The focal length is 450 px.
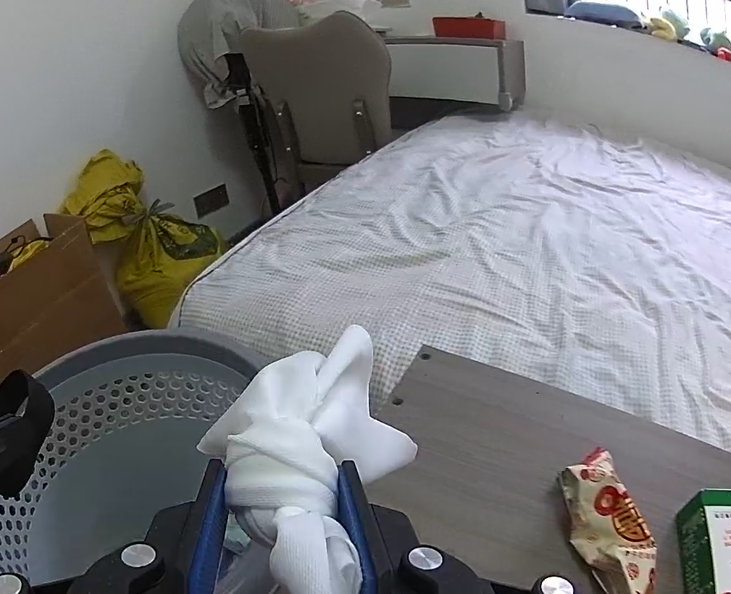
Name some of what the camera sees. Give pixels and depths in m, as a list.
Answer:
- table [463,427]: 0.274 m
- wrapper [615,529]: 0.187 m
- knotted tissue [303,449]: 0.104 m

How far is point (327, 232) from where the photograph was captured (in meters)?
0.709

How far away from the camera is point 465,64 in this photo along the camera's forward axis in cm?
118.6

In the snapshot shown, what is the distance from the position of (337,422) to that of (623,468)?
0.222 metres

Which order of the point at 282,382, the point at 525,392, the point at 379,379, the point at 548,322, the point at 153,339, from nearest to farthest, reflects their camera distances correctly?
the point at 282,382 < the point at 525,392 < the point at 153,339 < the point at 379,379 < the point at 548,322

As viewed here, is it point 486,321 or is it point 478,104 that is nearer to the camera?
point 486,321

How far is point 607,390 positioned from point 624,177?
2.497ft

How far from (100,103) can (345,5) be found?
2.642 ft

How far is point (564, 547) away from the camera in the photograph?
7.86 inches

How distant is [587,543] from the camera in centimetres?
19.1

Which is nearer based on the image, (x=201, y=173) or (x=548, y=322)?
(x=548, y=322)

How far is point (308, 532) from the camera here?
0.079 m

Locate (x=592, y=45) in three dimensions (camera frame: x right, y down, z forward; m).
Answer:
(0.870, -0.933, 1.287)

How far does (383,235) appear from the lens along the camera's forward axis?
69.1cm

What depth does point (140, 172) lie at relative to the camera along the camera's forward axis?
1253 mm

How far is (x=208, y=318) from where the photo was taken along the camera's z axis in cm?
55.9

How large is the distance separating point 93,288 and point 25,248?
0.683 ft

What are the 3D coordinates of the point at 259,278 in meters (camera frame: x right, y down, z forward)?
(-0.146, -0.027, 0.605)
